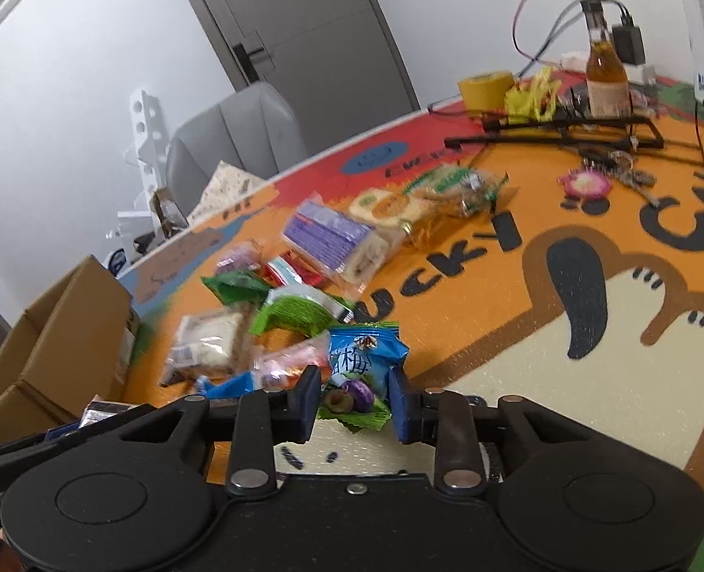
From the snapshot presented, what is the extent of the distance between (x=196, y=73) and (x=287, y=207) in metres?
1.68

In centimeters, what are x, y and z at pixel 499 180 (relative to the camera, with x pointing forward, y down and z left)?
(26.5, -8.4, -11.8)

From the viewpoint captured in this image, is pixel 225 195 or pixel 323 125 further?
pixel 323 125

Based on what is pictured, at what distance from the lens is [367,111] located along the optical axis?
6.139 feet

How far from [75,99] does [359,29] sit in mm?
1645

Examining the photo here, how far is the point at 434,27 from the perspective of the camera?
1.18 m

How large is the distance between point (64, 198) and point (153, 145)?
0.75m

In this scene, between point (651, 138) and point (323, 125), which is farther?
point (323, 125)

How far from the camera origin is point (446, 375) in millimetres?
179

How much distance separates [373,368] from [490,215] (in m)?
0.18

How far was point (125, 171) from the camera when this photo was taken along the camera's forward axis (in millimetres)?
1716

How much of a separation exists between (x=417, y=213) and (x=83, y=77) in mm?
2189

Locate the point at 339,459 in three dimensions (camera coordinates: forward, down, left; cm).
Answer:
(16.6, 8.6, 0.6)

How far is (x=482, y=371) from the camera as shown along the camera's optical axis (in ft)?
0.56

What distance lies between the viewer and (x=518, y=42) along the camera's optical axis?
77.9cm

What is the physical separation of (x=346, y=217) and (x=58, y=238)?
244.4 centimetres

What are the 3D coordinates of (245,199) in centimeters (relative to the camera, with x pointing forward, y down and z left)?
(55.1, -13.8, 17.0)

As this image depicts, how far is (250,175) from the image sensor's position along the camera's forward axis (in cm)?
103.7

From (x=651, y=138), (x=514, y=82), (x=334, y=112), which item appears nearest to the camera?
(x=651, y=138)

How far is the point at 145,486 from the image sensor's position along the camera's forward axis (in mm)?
48

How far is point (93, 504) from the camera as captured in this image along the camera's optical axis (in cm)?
4.0

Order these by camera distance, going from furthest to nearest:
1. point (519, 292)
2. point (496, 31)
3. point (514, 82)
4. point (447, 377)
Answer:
1. point (496, 31)
2. point (514, 82)
3. point (519, 292)
4. point (447, 377)

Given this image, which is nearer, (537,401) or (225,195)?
(537,401)
